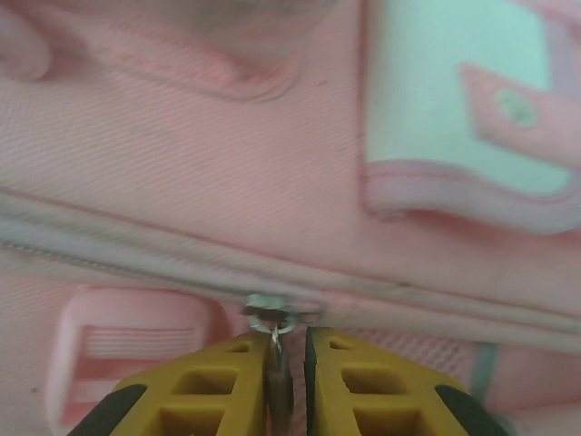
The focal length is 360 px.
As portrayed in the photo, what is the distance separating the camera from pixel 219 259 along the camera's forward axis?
3.04 inches

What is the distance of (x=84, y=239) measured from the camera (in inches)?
2.77

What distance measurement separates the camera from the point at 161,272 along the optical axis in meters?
0.074

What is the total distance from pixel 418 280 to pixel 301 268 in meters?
0.032

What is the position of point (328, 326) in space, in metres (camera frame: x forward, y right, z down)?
(0.087, 0.009, 0.027)

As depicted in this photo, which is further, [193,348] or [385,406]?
[193,348]

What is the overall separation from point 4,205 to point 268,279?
0.053 meters

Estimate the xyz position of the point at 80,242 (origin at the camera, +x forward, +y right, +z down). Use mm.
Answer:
(70, -42, 5)

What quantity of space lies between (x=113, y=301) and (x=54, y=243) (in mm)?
19

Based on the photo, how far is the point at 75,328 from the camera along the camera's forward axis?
0.258ft

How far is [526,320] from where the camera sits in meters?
0.098

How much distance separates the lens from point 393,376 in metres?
0.070

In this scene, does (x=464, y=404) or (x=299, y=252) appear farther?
(x=299, y=252)

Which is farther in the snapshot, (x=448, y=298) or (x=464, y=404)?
(x=448, y=298)

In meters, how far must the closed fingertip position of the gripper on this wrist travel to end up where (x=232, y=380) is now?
0.027

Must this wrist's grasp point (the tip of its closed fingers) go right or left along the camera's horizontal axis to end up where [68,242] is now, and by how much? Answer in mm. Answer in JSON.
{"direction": "left", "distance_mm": 45}

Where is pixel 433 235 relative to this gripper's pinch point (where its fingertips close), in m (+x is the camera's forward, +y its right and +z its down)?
(0.002, 0.037, -0.031)

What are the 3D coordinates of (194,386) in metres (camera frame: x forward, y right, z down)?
(0.071, -0.020, 0.034)

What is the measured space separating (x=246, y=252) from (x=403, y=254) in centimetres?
4.2

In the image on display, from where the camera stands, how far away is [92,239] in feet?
0.232

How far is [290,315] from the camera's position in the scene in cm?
8.2

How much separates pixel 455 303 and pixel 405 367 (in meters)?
0.030

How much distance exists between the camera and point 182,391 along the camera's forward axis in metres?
0.066
